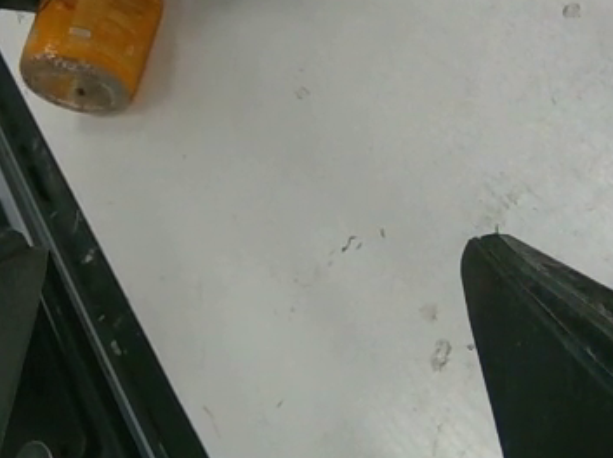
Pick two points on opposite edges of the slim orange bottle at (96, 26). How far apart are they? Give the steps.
Real size ≈ 6.3 cm
Opposite edges: (39, 8), (150, 44)
Size in the image = √((150 - 39)² + (44 - 8)²) = 117 px
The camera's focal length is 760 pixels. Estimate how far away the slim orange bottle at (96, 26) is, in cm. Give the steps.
Distance = focal length × real size / size in the image = 760 × 6.3 / 117 = 40.9 cm
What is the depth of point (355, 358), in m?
0.302
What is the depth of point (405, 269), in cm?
30.2
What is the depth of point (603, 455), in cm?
9.1
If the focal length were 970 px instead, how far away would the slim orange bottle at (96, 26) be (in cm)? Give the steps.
Distance = focal length × real size / size in the image = 970 × 6.3 / 117 = 52.2 cm
